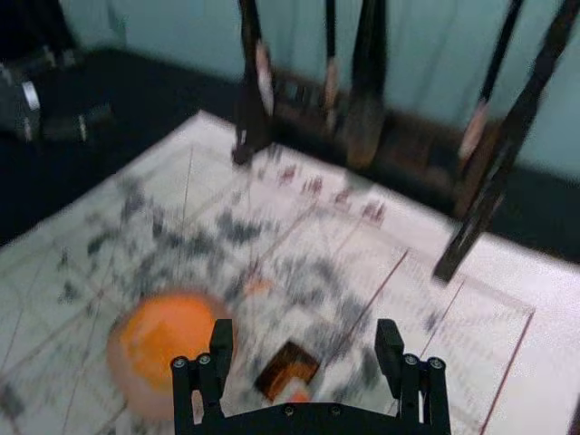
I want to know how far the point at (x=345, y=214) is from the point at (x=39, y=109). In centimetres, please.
29.1 centimetres
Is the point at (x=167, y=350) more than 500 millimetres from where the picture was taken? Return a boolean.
false
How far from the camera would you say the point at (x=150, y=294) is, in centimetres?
31.4 centimetres
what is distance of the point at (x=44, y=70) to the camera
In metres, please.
0.340 metres
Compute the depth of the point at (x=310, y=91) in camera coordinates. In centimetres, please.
33.3 centimetres
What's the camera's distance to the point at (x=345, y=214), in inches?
13.7 inches
